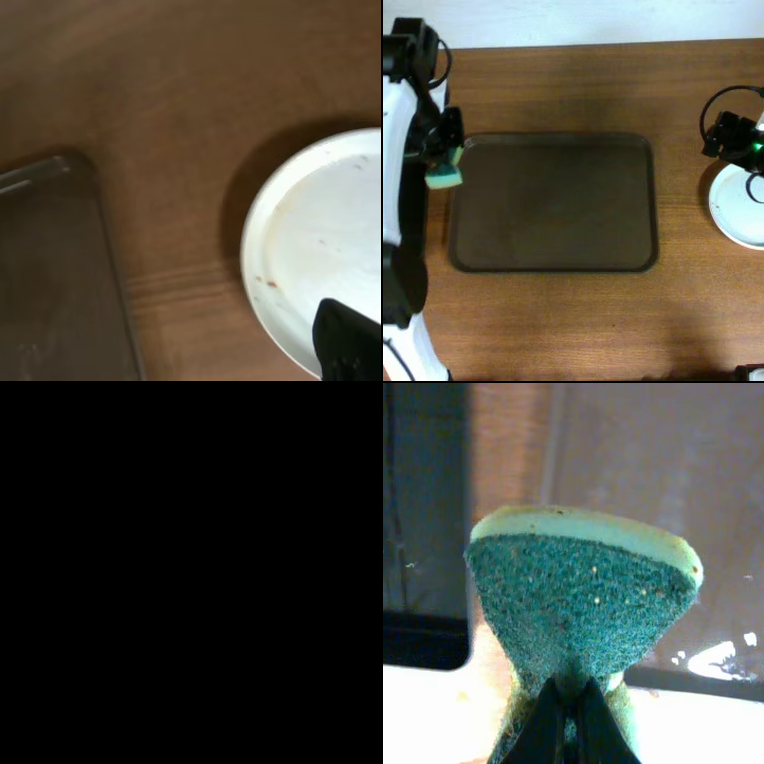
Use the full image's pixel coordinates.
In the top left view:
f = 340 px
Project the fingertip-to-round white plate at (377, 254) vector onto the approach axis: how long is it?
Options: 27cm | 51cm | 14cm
14cm
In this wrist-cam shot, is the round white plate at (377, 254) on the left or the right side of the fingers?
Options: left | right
right
